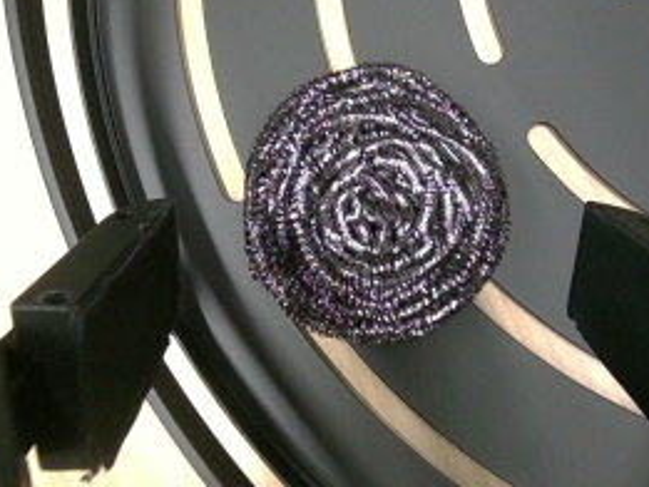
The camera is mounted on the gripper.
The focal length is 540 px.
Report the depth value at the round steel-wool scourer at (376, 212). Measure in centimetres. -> 11.4 cm
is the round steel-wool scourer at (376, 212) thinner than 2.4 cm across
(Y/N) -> N
